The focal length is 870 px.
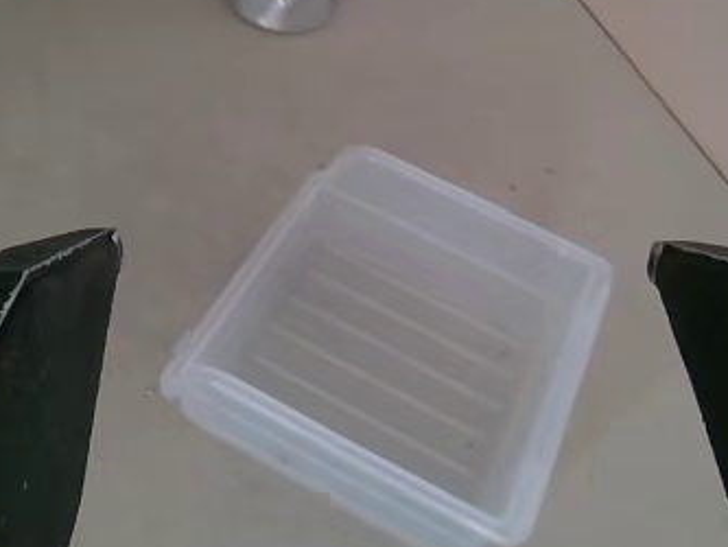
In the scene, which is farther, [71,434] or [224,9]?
[224,9]

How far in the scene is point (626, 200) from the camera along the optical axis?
0.364m

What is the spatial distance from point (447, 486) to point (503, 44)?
0.731 feet

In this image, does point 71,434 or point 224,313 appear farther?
point 224,313

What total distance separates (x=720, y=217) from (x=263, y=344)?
0.208 m

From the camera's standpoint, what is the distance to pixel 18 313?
0.235ft

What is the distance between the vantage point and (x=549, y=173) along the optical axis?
36.2cm

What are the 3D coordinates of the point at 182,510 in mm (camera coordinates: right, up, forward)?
(-52, -67, 251)

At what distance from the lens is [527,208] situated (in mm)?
349

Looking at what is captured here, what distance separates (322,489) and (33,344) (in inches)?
7.79

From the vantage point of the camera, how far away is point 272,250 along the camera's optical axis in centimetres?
30.1

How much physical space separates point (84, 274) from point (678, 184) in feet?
1.098

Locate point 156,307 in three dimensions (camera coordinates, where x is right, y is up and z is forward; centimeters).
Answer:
(-6.8, -1.1, 28.4)

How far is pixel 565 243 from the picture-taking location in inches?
12.98

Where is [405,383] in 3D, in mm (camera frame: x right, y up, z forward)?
(13, -36, 292)

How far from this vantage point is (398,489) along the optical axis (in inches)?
10.28

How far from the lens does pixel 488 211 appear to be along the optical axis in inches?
12.89

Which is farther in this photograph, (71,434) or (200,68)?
(200,68)

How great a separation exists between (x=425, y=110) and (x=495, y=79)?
0.044 meters

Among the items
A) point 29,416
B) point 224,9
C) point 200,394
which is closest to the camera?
point 29,416

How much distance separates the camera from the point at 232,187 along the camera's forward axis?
0.320 meters

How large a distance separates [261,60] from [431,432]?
0.176 metres

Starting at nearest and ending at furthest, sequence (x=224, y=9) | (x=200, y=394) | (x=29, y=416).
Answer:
1. (x=29, y=416)
2. (x=200, y=394)
3. (x=224, y=9)
